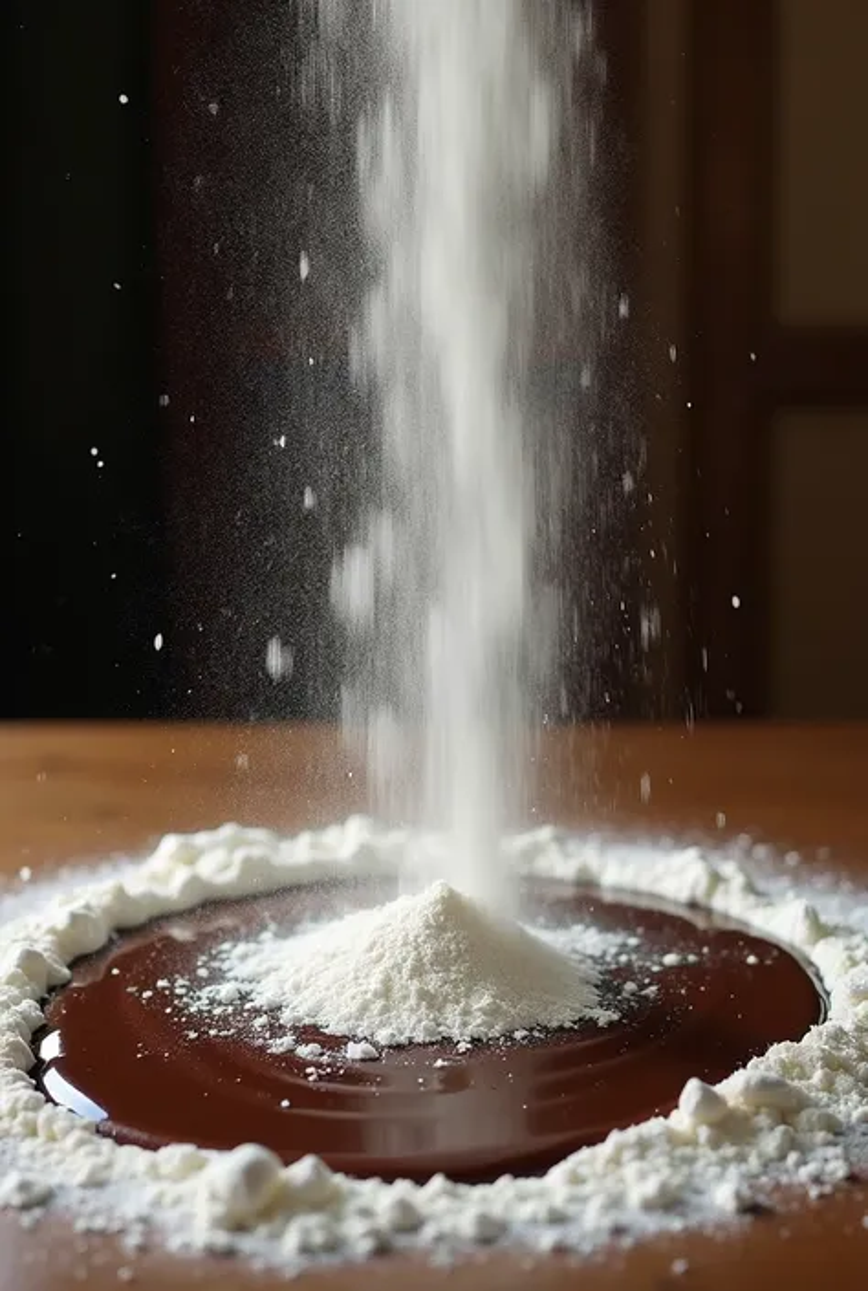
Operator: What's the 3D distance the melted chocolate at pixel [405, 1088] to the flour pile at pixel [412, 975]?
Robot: 6.7cm
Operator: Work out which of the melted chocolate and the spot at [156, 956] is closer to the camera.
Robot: the melted chocolate
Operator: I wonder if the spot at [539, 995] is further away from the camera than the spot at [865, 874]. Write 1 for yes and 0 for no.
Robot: 0
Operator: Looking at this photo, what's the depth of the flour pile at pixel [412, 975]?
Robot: 87.7cm
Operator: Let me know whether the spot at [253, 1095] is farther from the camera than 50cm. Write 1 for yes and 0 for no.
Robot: 1
